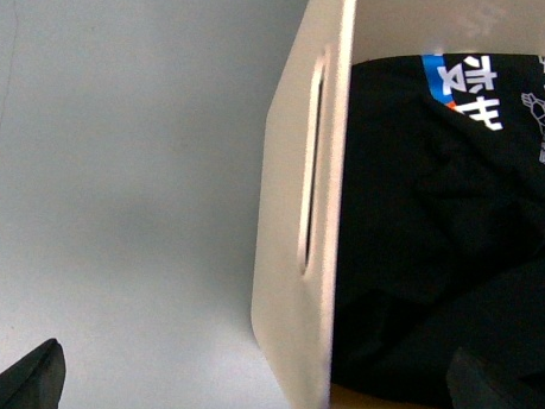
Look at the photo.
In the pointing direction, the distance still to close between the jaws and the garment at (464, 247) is 0.189 meters.
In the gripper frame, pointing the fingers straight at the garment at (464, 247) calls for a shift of 0.153 meters to the right and 0.070 meters down.
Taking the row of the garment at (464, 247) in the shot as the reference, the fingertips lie below it.
